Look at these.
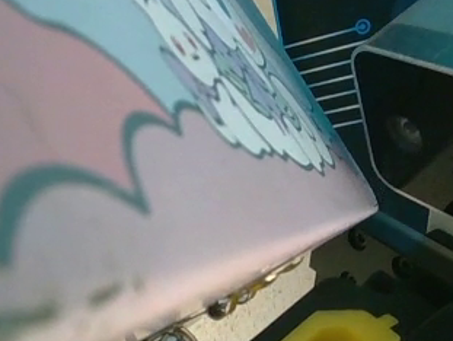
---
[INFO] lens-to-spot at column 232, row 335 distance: 36 cm
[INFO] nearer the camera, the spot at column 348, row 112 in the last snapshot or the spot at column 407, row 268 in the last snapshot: the spot at column 407, row 268 in the last snapshot
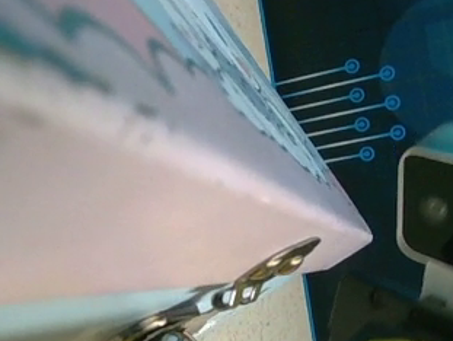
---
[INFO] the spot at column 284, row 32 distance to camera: 76 cm
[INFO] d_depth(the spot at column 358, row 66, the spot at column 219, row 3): 20 cm
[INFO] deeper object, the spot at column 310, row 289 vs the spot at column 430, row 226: the spot at column 310, row 289
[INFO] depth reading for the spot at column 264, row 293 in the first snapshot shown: 44 cm
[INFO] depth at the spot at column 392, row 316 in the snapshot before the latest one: 13 cm
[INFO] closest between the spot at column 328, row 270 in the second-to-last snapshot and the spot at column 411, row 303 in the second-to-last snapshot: the spot at column 411, row 303 in the second-to-last snapshot
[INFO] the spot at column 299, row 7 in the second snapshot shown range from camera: 75 cm
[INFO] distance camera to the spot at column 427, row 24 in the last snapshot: 70 cm
